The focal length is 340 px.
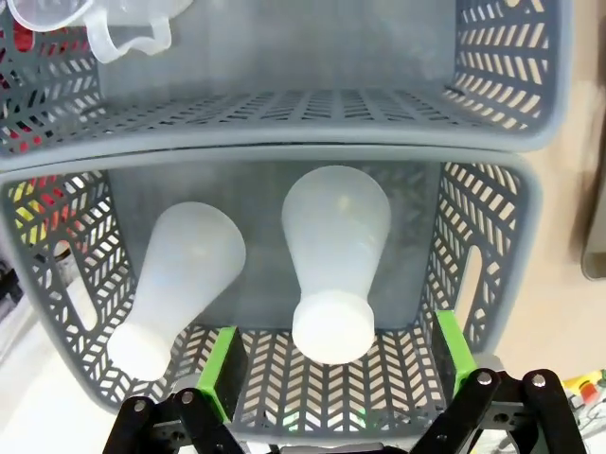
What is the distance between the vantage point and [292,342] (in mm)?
326

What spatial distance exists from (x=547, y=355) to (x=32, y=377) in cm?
151.8

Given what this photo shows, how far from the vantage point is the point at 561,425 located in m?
0.06

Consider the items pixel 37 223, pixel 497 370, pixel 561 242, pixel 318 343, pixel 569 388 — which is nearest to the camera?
pixel 497 370

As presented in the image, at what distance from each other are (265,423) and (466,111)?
0.852ft

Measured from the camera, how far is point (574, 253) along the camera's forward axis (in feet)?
0.92

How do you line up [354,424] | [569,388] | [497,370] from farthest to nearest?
[569,388]
[354,424]
[497,370]

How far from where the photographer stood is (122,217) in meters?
0.29

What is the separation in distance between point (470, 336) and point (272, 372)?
17.7cm

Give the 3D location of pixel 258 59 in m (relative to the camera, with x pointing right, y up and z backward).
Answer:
(-0.034, 0.122, -0.220)

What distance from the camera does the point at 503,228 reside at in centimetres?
15.9

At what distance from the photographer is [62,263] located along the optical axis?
219 mm

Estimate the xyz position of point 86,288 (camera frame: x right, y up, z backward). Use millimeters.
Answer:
(-184, -47, -245)

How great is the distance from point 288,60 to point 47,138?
6.77 inches

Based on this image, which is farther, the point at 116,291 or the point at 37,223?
the point at 116,291

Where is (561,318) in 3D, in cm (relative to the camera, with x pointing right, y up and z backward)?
(30.3, -10.2, -32.3)

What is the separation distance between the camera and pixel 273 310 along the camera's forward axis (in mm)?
327

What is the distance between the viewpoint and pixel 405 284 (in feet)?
1.00

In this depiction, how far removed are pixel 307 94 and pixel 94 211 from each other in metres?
0.20

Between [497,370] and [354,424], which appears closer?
[497,370]

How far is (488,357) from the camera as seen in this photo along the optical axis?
103mm

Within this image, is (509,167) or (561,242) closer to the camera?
(509,167)

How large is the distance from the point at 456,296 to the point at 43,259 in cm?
30.0
